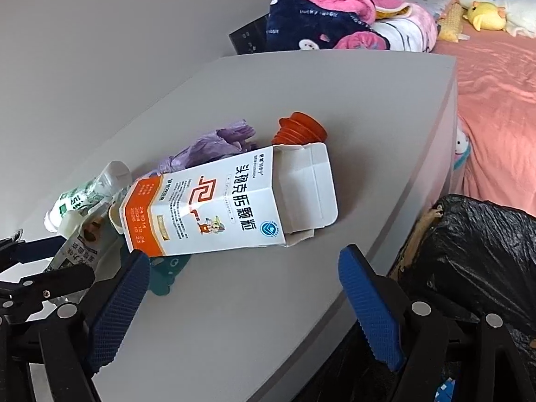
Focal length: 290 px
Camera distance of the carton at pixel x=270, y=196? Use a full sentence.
Measured from the camera, the carton at pixel x=270, y=196 is 160 millimeters away.
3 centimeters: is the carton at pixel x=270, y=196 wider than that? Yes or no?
Yes
